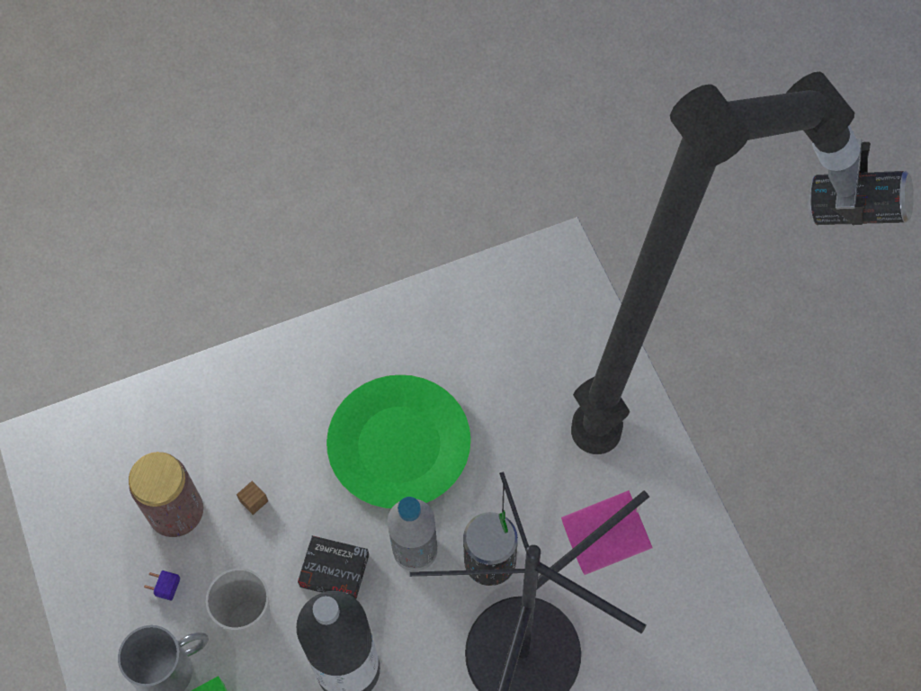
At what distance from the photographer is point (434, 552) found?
199.1cm

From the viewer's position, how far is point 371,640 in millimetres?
1792

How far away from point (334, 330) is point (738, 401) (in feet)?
3.733

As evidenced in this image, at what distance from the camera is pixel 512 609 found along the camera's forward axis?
1.968 m

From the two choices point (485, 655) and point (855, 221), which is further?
point (485, 655)

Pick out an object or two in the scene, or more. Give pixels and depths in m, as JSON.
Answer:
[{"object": "can", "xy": [489, 547], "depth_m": 1.907}, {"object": "bottle", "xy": [338, 642], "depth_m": 1.704}]

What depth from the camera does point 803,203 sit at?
3.199 m

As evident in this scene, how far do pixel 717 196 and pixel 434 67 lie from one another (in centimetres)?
74.0

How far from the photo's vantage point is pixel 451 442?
208.1 cm

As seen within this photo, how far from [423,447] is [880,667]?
118.8 cm

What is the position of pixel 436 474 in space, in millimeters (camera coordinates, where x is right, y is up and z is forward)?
(-35, -188, 2061)

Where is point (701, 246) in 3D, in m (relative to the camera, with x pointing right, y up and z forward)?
(0.537, 0.219, 3.154)

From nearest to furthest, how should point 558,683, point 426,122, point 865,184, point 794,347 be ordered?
point 865,184
point 558,683
point 794,347
point 426,122

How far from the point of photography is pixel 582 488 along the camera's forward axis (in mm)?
2059

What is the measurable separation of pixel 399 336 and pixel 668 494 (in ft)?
1.547

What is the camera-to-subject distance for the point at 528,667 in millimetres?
1933

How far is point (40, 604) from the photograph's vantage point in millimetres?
2823

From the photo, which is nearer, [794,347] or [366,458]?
[366,458]
